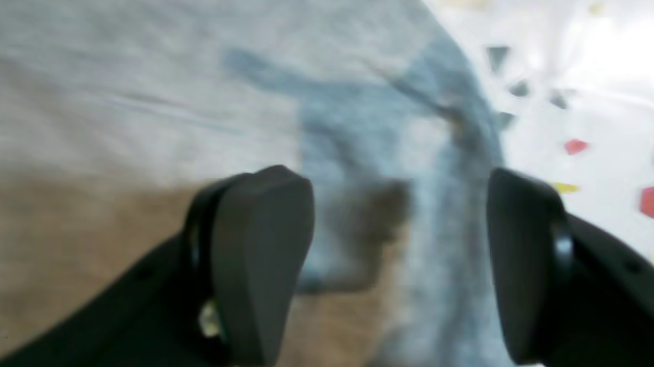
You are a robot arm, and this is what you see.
Prompt: What's the range from the camera to the T-shirt at (56, 79) (centimetres)?
Response: 15.9 centimetres

Prompt: Estimate depth: point (535, 321). I need it in centimetres.
Response: 7.9 centimetres

Prompt: How far into the scene is point (268, 132), counting from the camera (centimetres)?
Response: 15.1 centimetres

